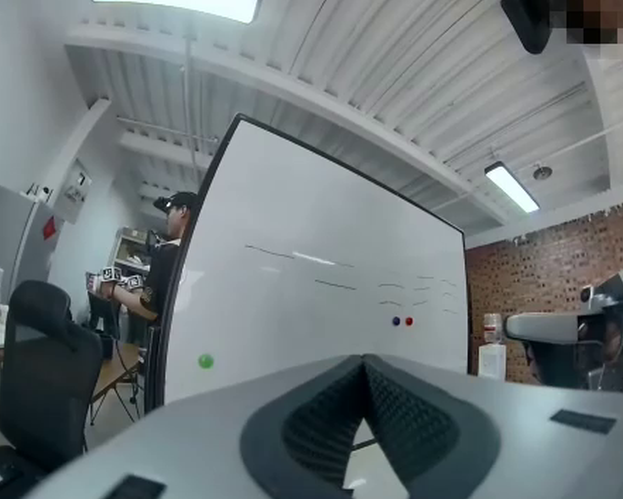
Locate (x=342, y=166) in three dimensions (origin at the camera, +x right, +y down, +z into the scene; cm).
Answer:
(10.3, -29.7, 72.2)

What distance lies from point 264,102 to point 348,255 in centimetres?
200.9

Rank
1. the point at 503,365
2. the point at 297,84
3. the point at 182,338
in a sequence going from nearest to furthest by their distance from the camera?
the point at 182,338
the point at 297,84
the point at 503,365

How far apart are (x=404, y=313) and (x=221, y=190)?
0.70 meters

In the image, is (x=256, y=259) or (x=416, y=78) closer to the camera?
(x=256, y=259)

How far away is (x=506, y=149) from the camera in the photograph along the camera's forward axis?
1.61m

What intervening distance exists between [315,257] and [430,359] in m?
0.64

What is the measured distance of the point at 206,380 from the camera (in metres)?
0.42

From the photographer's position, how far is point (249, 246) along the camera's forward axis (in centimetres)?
53.1

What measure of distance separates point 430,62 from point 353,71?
24.35 inches

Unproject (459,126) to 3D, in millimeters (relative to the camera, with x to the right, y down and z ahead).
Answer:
(1419, -1254, 1603)

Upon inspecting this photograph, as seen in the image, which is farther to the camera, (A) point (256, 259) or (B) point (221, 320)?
(A) point (256, 259)

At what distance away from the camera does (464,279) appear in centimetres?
95.8

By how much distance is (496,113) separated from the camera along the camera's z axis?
1302 mm

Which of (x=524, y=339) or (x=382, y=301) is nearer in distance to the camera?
(x=524, y=339)

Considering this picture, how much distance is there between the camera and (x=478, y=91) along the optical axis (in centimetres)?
119.8

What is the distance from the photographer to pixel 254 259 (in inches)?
20.84

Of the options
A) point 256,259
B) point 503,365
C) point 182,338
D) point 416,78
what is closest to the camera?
point 182,338

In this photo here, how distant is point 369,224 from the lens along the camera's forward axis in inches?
28.35

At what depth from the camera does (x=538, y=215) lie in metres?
2.19

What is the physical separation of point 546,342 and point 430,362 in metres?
0.73

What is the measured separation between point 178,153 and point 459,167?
12.284ft

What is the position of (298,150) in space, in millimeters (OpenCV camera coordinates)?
(-49, -315, 655)
